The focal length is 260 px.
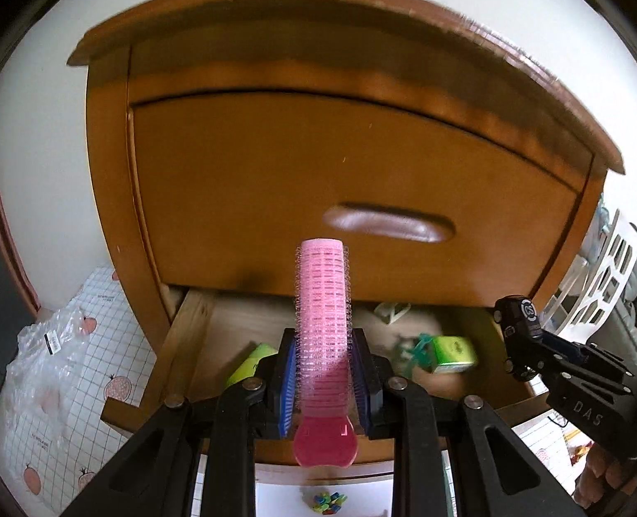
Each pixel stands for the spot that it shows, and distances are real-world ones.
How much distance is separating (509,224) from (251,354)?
27.2 cm

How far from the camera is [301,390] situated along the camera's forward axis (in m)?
0.10

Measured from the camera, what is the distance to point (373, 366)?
85mm

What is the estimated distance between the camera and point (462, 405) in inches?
2.34

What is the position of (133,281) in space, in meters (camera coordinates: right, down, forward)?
(-0.171, 0.019, 0.188)

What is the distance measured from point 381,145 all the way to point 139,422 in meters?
0.23

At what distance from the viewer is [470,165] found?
5.54 inches

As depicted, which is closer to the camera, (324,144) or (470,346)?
(324,144)

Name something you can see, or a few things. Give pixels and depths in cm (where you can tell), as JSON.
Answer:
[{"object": "pink hair-roller clip", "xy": [323, 313], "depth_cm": 10.5}, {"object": "crinkled plastic bag", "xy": [45, 359]}]

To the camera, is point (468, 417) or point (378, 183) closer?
point (468, 417)

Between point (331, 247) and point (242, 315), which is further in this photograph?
point (242, 315)

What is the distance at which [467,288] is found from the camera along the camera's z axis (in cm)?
20.4

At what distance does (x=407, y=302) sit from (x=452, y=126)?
0.15 metres

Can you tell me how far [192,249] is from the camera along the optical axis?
178mm

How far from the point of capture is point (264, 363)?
0.293 feet

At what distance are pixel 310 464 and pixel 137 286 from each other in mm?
208

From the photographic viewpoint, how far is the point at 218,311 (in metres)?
0.31

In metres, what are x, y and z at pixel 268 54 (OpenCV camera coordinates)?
(-0.028, -0.112, 0.103)
